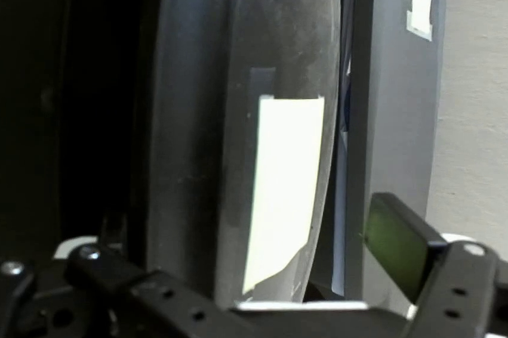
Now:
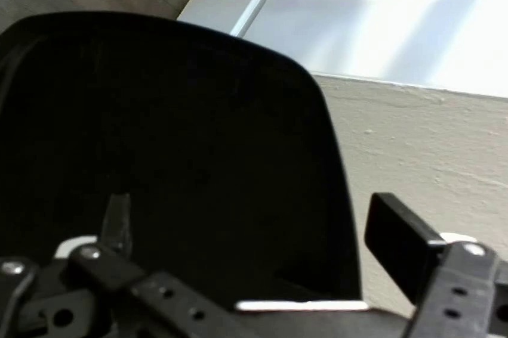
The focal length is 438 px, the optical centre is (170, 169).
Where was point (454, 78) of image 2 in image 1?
out of view
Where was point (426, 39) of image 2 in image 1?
out of view
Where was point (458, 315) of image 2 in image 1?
on the gripper
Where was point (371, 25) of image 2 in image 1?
out of view
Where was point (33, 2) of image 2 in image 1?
out of view
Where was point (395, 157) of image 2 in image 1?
out of view
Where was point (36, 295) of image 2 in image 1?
on the gripper
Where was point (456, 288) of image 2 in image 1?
on the gripper
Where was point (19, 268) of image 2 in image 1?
on the gripper
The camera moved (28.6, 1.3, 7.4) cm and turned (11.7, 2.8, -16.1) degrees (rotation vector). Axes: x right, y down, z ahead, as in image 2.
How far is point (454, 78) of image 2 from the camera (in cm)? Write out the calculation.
Same point in image 1: out of view, so can't triangulate
Estimated depth ~ 72.5 cm
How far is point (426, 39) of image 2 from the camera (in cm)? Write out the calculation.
Same point in image 1: out of view, so can't triangulate
Estimated depth ~ 78.5 cm
